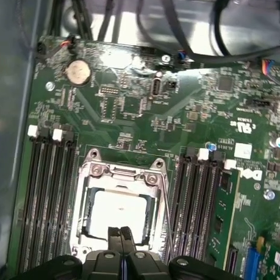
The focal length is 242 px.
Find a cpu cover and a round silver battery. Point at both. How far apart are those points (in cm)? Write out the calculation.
Cpu cover: pixel (121, 173), depth ≈ 19.9 cm
Round silver battery: pixel (77, 72), depth ≈ 20.1 cm
Offset across the image ≈ 9.1 cm
Depth offset = 20.1 - 19.9 = 0.2 cm
Distance = √(offset across the image² + depth offset²) = √(9.1² + 0.2²) = 9.1 cm
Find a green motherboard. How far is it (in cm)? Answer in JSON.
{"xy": [155, 109], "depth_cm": 20.3}
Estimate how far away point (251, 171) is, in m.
0.198
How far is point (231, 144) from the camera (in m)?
0.199
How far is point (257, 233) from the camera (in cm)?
19.8
